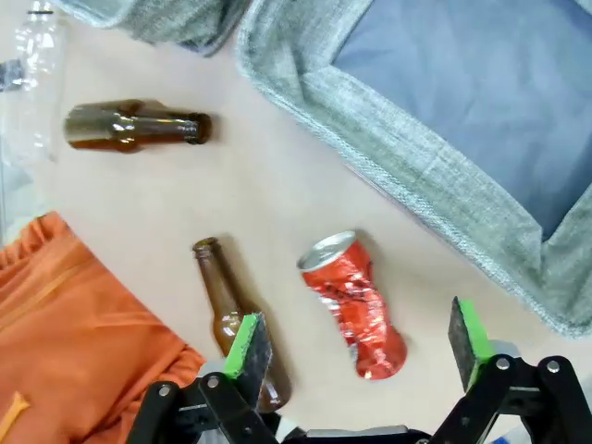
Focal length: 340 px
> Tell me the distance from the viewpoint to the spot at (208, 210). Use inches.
12.4 inches.
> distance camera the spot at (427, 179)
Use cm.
21.9 centimeters.
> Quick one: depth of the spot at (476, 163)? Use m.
0.208 meters.
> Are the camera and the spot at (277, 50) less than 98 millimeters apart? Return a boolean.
False
